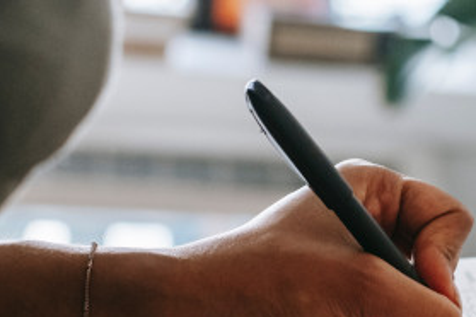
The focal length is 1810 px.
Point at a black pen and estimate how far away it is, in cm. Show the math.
Pixel: (321, 176)
Edge pixels: (248, 82), (418, 282)
Size in the image = sqrt((418 - 248)^2 + (282 - 82)^2) = 262 px
Real size: about 10.6 cm
Distance = focal length * real size / size in the image = 1810 * 10.6 / 262 = 73.2 cm
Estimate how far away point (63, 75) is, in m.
0.608
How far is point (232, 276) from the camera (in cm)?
75.3
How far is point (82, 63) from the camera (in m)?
0.613
